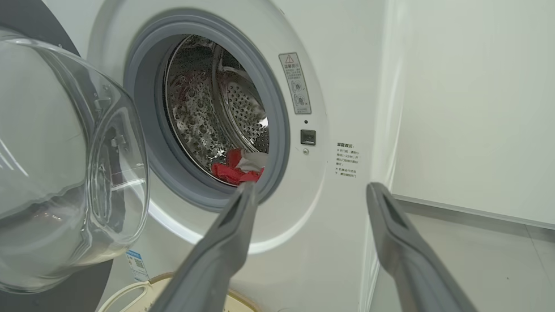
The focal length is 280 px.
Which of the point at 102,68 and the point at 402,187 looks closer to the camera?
the point at 102,68

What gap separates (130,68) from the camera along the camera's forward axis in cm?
49.8

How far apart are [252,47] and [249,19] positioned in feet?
0.106

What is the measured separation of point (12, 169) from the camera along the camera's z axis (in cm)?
25.7

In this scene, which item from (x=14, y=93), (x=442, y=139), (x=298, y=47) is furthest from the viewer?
(x=442, y=139)

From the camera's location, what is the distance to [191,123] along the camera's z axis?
2.540 feet

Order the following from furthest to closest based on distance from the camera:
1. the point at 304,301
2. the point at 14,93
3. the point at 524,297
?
the point at 524,297
the point at 304,301
the point at 14,93

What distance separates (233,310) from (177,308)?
53.2 centimetres

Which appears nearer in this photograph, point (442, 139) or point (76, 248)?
point (76, 248)

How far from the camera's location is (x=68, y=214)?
28.4cm

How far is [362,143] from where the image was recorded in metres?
0.338

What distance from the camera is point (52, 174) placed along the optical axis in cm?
28.5

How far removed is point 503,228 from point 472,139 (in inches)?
14.62

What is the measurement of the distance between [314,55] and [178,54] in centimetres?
30.7

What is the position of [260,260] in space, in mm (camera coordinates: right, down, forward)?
(-32, 185, 477)

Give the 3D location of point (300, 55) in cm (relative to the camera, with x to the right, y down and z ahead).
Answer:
(2.9, -12.4, 35.7)

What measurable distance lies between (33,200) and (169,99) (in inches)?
14.61

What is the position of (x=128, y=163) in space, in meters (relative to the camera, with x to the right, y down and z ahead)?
(-0.190, 0.010, 0.370)

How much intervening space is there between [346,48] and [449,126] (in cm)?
66.6

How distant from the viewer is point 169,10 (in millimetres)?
419

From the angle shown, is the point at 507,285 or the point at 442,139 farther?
the point at 442,139

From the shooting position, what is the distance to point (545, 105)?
685mm

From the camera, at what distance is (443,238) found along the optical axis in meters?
0.852
